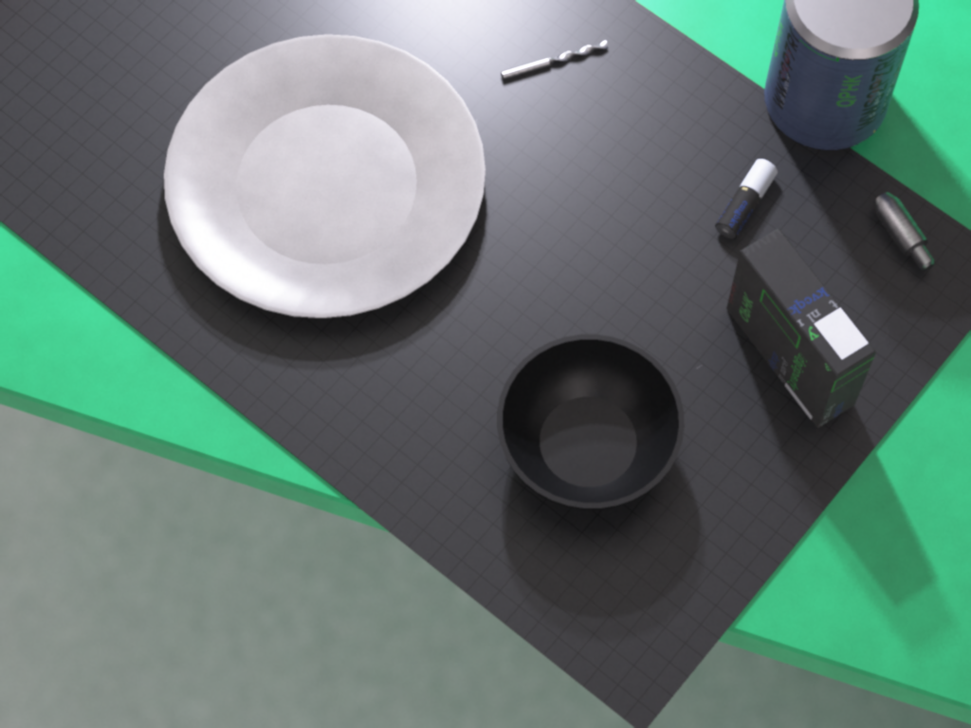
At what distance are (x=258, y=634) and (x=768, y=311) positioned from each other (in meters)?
0.986

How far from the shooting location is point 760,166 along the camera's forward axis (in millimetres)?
1237

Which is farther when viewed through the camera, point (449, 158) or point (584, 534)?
point (449, 158)

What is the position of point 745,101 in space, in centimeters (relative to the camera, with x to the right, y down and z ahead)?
(15.6, -15.7, 127.0)

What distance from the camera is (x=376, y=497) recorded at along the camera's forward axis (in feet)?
3.843

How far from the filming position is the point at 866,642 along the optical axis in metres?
1.139

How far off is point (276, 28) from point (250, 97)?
2.25 inches

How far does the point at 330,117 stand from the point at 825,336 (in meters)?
0.334

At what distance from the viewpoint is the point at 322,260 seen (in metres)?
1.225

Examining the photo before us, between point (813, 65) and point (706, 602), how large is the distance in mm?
303

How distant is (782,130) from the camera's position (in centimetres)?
125.5

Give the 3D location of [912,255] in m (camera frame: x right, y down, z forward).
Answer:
(0.246, -0.063, 1.219)

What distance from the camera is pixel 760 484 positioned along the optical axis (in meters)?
1.173

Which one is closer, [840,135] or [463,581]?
[463,581]

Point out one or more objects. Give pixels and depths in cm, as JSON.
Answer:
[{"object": "box", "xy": [798, 328], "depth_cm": 113.0}, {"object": "can", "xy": [836, 68], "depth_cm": 117.0}]

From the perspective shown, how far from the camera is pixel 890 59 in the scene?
1.171 m

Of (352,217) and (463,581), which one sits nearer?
(463,581)

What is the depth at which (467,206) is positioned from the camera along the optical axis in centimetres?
122.5
